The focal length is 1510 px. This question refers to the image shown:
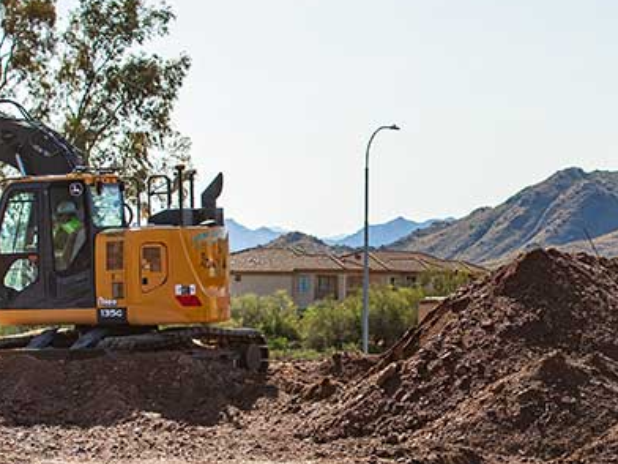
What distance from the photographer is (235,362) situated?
23476mm

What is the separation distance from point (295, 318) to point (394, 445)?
46.7 metres

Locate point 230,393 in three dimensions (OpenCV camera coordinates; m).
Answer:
(-1.10, 2.30, 21.59)

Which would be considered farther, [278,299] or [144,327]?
[278,299]

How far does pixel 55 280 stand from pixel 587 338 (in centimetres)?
826

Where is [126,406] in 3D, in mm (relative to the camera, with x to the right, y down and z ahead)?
(-2424, 2329, 20391)

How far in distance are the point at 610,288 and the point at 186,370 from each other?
6.08 metres

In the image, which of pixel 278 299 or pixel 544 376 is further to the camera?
pixel 278 299

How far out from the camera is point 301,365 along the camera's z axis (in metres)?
27.7

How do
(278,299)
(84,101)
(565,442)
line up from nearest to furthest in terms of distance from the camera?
(565,442), (84,101), (278,299)

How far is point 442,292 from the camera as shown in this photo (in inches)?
2259

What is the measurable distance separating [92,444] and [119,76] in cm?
2464

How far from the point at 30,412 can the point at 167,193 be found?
446 centimetres

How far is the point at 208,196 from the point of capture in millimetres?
23220

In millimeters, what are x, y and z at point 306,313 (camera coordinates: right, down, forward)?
(-83, 3264, 60766)

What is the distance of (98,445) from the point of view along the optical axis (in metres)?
18.3

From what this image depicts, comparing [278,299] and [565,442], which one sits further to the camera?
[278,299]

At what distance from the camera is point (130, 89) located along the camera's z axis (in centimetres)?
4197

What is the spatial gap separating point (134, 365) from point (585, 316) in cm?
637

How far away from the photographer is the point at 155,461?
17.2 meters

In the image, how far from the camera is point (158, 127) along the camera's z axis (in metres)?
42.3

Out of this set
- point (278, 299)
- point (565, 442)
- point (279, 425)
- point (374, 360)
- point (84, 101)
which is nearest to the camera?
point (565, 442)

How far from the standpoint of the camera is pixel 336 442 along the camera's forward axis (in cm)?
1823
